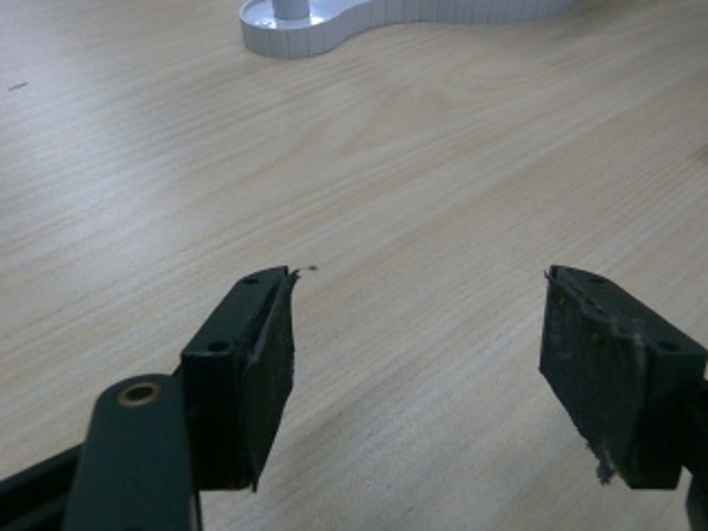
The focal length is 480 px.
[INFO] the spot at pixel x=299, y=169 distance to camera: 8 inches
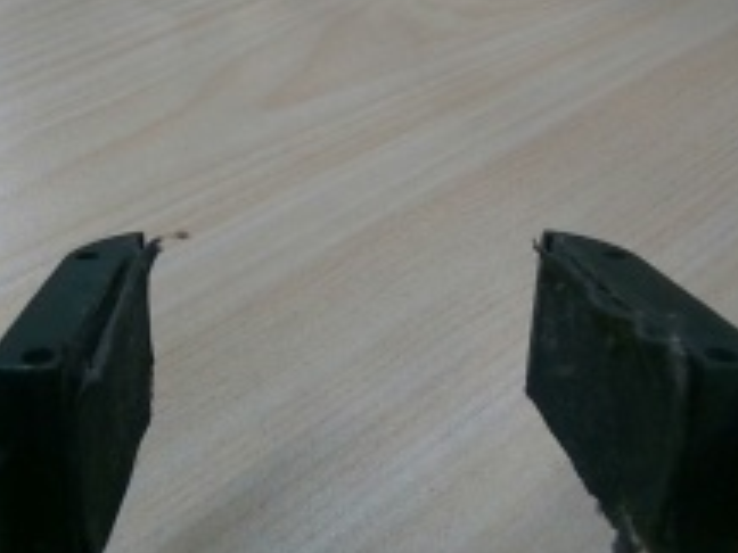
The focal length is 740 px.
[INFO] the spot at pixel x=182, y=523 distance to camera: 5 inches
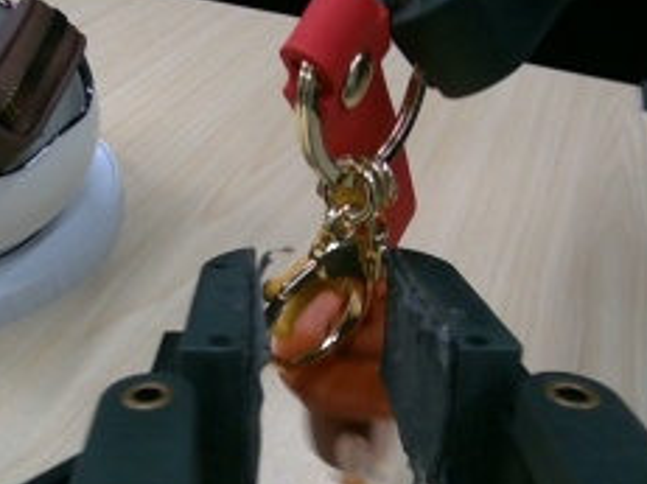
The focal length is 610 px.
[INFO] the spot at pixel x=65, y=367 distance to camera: 9 inches
